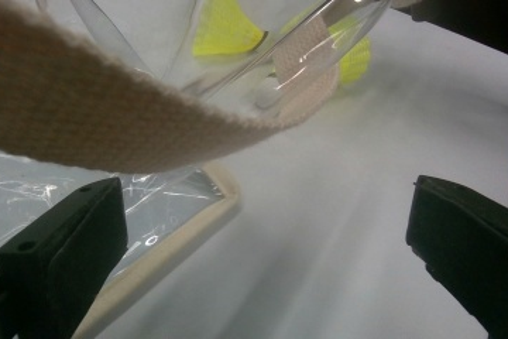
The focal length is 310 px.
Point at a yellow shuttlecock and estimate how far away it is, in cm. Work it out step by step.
Location: (227, 34)
Edge pixels: (196, 28), (258, 28)
Span in pixels = 258 − 196 = 62 px
Actual span ≈ 6.0 cm
Distance from the camera = focal length × actual span / span in pixels = 310 × 6.0 / 62 = 30.0 cm
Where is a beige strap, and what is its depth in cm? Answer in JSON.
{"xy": [41, 99], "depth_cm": 3.9}
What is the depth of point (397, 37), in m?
0.428
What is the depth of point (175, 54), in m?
0.294
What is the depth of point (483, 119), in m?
0.315
